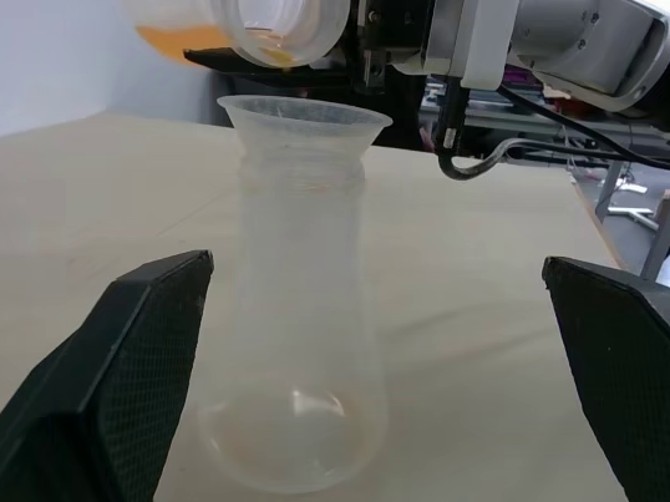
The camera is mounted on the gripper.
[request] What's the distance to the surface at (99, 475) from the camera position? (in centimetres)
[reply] Roughly 6.2 centimetres.
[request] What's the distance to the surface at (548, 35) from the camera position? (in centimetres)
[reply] Roughly 23.6 centimetres.
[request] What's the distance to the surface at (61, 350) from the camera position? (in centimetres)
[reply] Roughly 6.3 centimetres.
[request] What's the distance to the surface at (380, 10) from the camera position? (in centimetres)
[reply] Roughly 20.1 centimetres.
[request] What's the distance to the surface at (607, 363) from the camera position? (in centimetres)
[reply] Roughly 7.8 centimetres.
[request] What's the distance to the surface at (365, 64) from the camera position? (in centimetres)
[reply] Roughly 21.7 centimetres.
